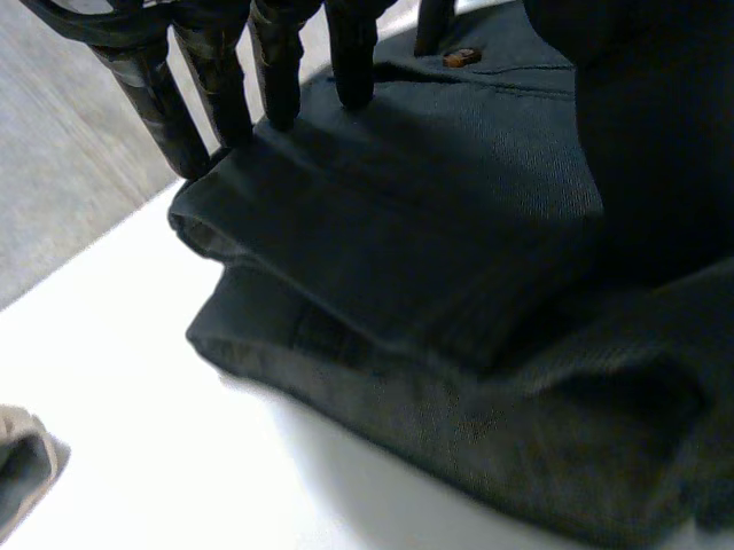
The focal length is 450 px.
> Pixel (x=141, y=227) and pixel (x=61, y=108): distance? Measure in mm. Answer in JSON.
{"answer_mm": 175}
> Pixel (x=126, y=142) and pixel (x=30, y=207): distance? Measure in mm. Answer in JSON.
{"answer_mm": 133}
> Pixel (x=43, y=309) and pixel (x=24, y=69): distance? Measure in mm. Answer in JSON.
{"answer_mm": 274}
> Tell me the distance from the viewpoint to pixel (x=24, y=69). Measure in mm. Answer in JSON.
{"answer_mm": 488}
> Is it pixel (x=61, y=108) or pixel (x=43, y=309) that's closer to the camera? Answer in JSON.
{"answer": "pixel (x=43, y=309)"}
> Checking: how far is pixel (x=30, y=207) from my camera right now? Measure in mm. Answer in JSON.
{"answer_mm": 517}
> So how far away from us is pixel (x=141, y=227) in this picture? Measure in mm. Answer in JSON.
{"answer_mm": 495}
